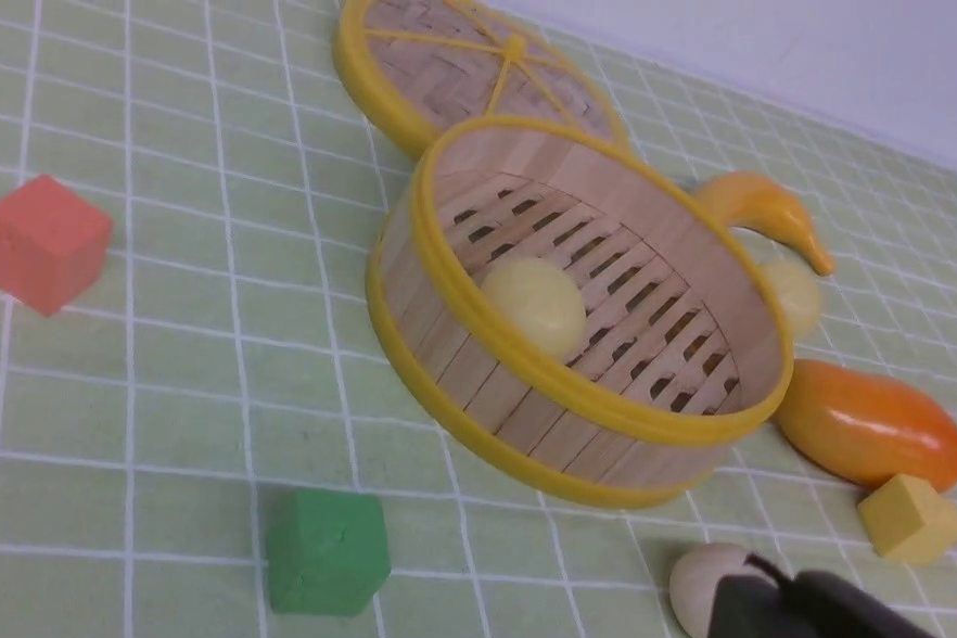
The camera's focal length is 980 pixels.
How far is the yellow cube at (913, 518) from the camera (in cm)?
54.7
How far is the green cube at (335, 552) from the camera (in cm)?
38.7
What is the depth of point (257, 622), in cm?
36.1
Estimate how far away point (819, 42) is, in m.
0.885
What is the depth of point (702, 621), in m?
0.440
